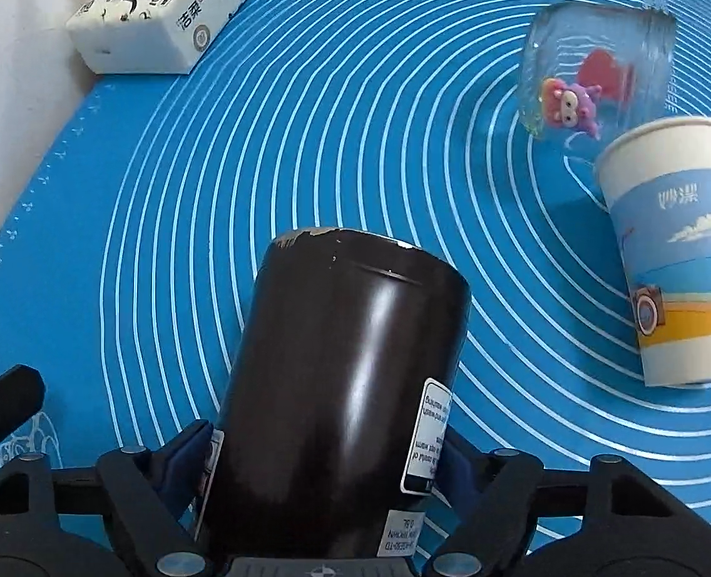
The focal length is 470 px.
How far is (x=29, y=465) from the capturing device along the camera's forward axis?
0.072 meters

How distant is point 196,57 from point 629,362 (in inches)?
10.50

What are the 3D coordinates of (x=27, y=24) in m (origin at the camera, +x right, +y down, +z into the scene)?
(-0.197, -0.170, 0.201)

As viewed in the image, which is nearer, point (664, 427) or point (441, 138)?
point (664, 427)

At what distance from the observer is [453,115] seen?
20.4cm

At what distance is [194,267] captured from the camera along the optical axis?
0.190 metres

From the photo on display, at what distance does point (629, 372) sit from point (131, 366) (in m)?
0.198

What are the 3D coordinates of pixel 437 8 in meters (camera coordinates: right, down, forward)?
(0.050, -0.167, 0.239)

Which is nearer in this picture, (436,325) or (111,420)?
(436,325)

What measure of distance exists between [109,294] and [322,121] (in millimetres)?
127

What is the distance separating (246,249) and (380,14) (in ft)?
0.546

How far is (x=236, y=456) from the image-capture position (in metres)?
0.097

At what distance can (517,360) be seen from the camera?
0.159m

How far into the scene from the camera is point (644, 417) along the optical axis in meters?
0.144

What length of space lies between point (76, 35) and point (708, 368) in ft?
1.140

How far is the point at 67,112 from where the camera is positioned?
26.1 centimetres

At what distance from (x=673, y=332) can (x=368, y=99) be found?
16.7 centimetres

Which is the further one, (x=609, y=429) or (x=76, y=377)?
(x=76, y=377)

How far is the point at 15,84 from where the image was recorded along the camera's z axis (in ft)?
0.700

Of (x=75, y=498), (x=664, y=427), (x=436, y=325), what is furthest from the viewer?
(x=664, y=427)

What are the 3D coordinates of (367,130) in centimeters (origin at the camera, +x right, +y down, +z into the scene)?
(0.6, -7.3, 20.6)

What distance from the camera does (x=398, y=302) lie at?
0.324 feet

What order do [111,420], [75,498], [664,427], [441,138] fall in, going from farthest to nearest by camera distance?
[441,138], [111,420], [664,427], [75,498]
